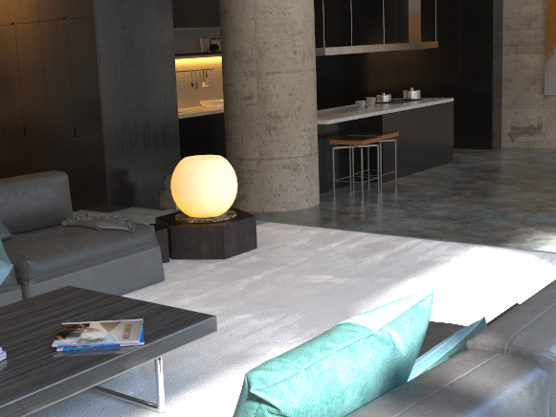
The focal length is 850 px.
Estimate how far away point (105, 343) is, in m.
3.219
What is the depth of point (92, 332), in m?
3.221
